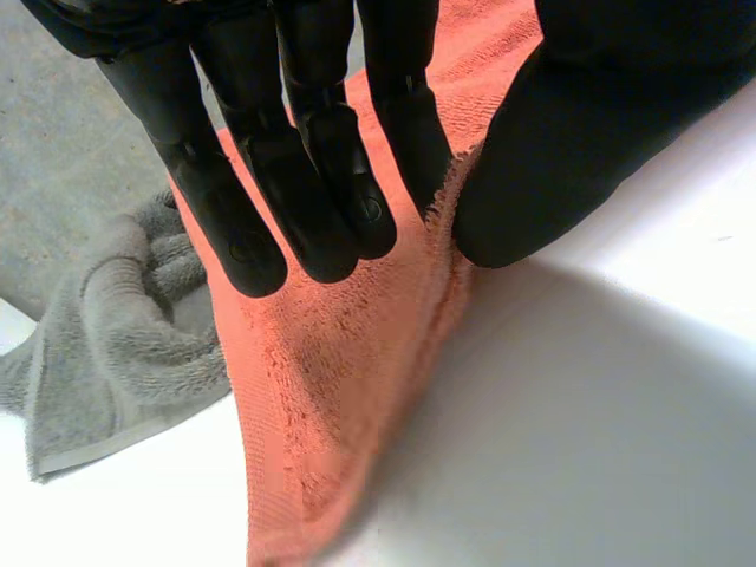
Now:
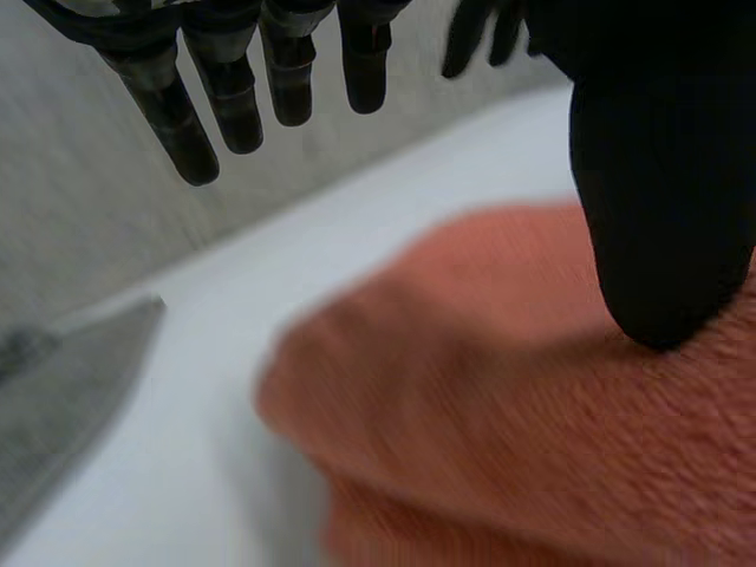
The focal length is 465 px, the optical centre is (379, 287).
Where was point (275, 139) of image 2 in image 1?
out of view
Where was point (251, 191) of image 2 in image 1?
out of view
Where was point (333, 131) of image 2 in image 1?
out of view
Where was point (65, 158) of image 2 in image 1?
out of view
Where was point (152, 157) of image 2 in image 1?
out of view
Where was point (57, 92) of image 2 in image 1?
out of view
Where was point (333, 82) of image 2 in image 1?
out of view
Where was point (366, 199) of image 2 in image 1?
out of view
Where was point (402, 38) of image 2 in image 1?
out of view
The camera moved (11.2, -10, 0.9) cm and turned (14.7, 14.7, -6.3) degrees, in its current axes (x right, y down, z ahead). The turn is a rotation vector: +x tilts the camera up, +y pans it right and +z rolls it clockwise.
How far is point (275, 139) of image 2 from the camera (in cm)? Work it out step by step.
Match in image 1: out of view, so can't triangulate
Depth ≈ 68.0 cm
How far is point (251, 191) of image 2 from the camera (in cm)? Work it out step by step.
Match in image 1: out of view, so can't triangulate
Depth ≈ 67.6 cm
